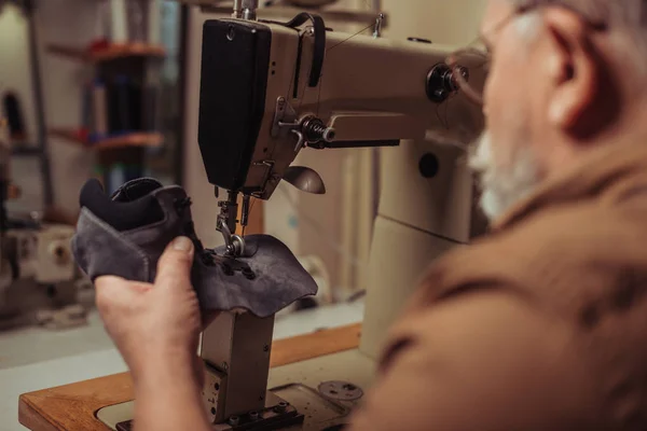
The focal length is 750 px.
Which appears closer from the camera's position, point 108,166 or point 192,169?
point 192,169

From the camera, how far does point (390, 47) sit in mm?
1202

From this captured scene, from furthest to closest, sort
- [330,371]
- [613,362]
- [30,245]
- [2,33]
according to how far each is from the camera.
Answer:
[2,33]
[30,245]
[330,371]
[613,362]

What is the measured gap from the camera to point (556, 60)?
580 mm

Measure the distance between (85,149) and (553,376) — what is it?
10.4ft

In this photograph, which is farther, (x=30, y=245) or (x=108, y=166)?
(x=108, y=166)

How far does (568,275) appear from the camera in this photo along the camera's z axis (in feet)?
1.53

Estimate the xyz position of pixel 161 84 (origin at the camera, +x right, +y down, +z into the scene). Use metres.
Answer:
(-0.70, -0.56, 3.21)

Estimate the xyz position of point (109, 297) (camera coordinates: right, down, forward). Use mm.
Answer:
(-238, 92, 829)

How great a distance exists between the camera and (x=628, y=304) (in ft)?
1.53

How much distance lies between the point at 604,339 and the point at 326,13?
47.1 inches

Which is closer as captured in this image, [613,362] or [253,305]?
[613,362]

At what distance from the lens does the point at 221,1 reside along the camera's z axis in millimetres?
1585

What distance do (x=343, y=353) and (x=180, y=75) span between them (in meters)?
1.66

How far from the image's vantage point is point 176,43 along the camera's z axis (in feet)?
9.93

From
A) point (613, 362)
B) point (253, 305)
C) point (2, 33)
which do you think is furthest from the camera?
point (2, 33)

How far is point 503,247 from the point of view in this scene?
1.68ft

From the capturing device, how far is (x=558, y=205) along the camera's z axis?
545 millimetres

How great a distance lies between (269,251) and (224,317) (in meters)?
0.11

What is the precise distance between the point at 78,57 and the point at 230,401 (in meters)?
2.62

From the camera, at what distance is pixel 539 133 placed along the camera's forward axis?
24.1 inches

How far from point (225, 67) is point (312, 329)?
858mm

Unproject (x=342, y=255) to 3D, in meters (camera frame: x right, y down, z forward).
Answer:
(0.06, 0.12, 2.29)
